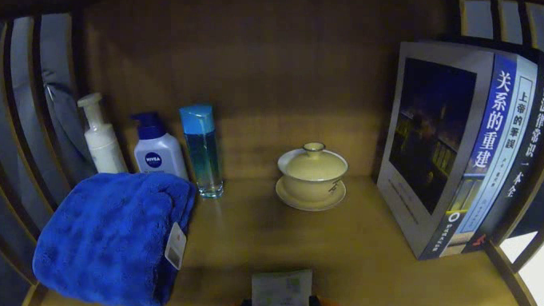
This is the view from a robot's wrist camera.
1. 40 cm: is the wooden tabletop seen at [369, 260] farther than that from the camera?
no
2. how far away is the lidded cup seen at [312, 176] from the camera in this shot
Somewhere near 29.9 cm.
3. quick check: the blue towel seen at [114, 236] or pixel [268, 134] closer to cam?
That's the blue towel seen at [114, 236].
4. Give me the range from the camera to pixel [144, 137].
Estimated at 31.7 cm.
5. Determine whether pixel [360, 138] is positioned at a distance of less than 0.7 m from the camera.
yes
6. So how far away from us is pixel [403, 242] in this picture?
Close to 24.9 cm.
